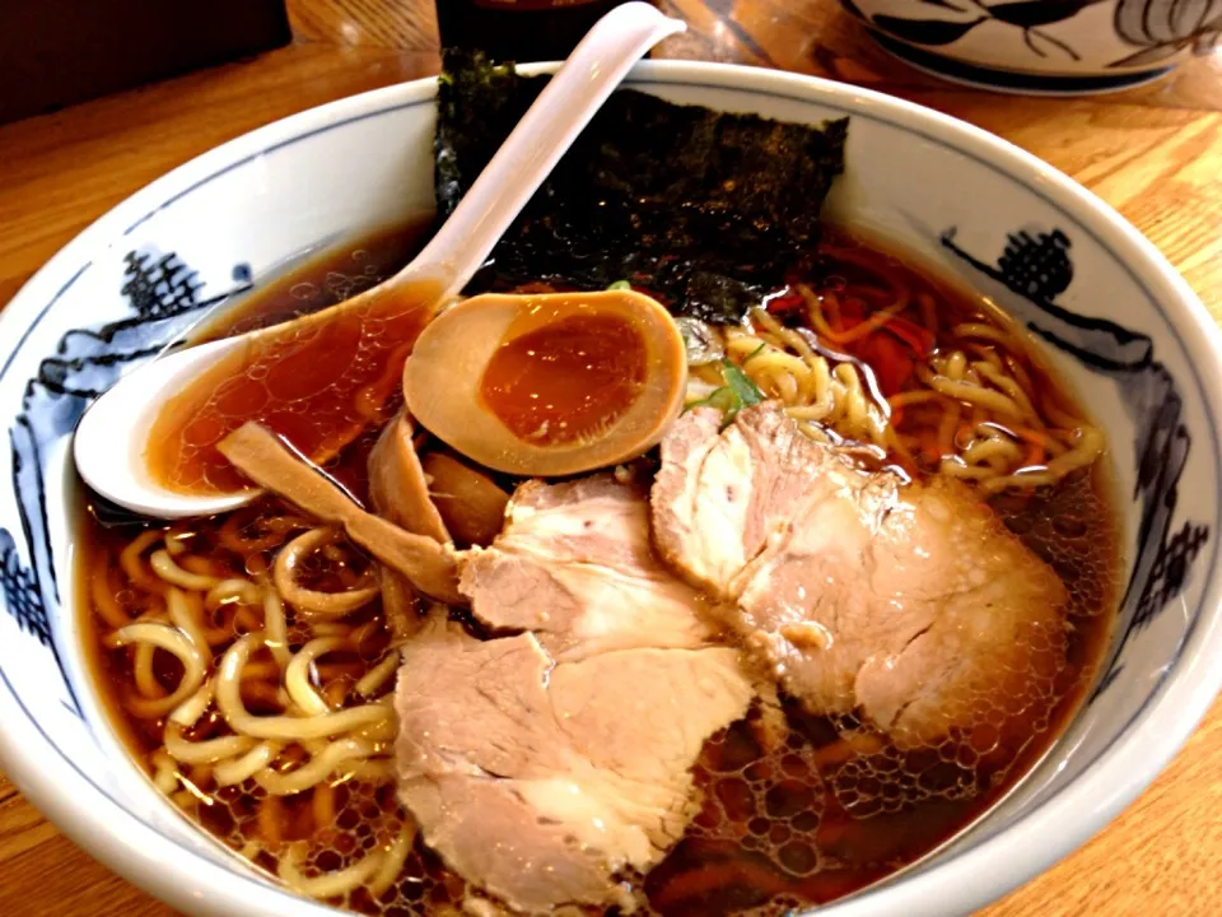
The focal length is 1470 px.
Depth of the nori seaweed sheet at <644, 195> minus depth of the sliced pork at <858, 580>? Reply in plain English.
The nori seaweed sheet at <644, 195> is farther by 7 centimeters.
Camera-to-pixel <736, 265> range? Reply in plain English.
Close to 32 centimeters.
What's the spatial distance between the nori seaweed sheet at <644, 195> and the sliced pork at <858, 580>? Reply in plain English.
The distance is about 11 centimeters.
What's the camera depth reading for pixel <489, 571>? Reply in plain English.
I'd say 25 centimeters.
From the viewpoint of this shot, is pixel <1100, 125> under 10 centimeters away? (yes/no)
no
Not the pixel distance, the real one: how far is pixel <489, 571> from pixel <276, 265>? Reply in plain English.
10 centimeters
